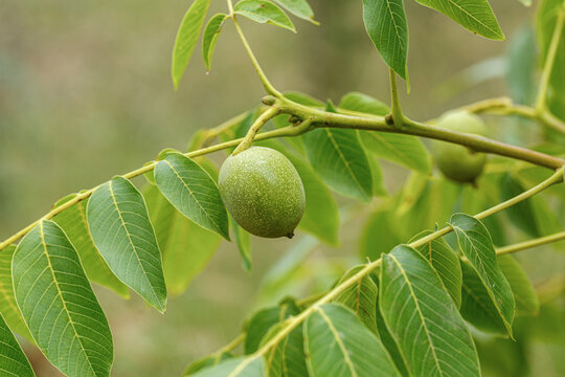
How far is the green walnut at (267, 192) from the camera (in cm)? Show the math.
Edges: (261, 146), (261, 237)
True span ≈ 3.6 cm
Apparent span = 237 - 146 = 91 px
Focal length ≈ 1640 px
Depth = focal length · true span / apparent span = 1640 · 3.6 / 91 = 64.9 cm
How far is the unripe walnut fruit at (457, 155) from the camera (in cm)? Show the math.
Edges: (460, 109), (460, 183)
True span ≈ 3.5 cm
Apparent span = 183 - 109 = 74 px
Depth = focal length · true span / apparent span = 1640 · 3.5 / 74 = 77.6 cm
